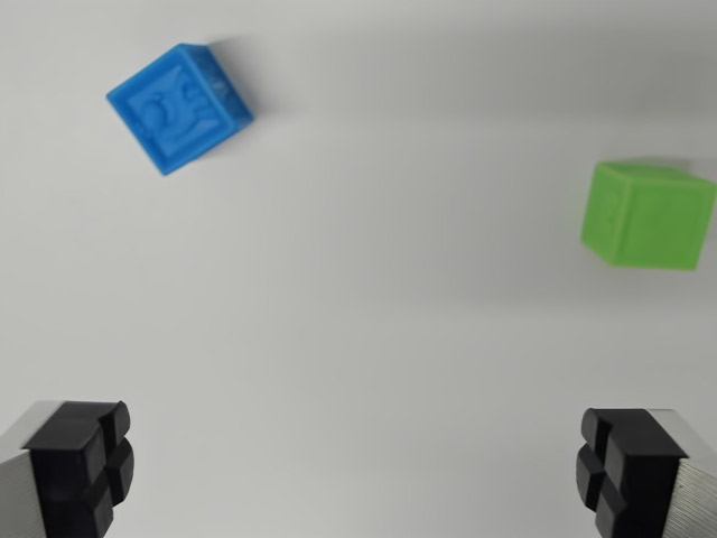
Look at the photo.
Is the plain white tabletop at [359, 290] more than 30 cm from where the picture was taken? Yes or no?
Yes
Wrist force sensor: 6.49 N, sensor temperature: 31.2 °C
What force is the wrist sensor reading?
6.49 N
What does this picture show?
A blue block and a green block lie on a plain pale surface, with the two black-tipped fingers of a gripper at the lower corners.
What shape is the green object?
A cube
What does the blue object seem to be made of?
Soft plastic or rubber
How far is point [298, 234] from me, looking through this camera (cm)? Round it.
40 cm
